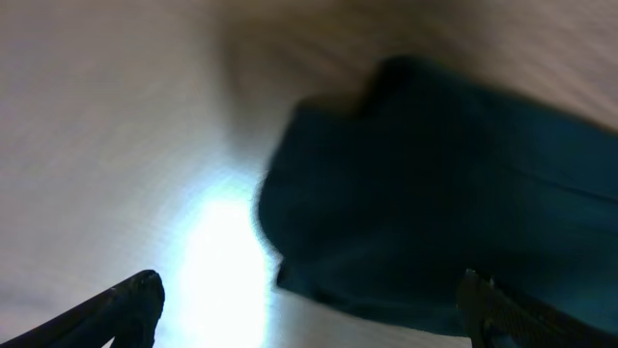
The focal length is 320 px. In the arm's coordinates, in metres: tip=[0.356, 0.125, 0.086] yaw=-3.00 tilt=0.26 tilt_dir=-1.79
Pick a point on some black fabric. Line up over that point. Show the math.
Black fabric: pixel (451, 183)
Where the gripper would land: (295, 196)
Error right in the image ≈ 0.097 m
Error up in the image ≈ 0.007 m
Image right, in the arm's axes = (cos(yaw), sin(yaw)) = (cos(-3.00), sin(-3.00)) = (-0.990, -0.141)
Image up, in the arm's axes = (-sin(yaw), cos(yaw)) = (0.141, -0.990)
Move = error right · image right + error up · image up = 0.097 · (-0.990, -0.141) + 0.007 · (0.141, -0.990) = (-0.095, -0.021) m
Target = tip + move = (0.356, 0.125) + (-0.095, -0.021) = (0.261, 0.104) m
Length of the move = √((-0.095)² + (-0.021)²) = 0.097 m
Lined up already (within 0.02 m)? 0.097 ≥ 0.02, so no
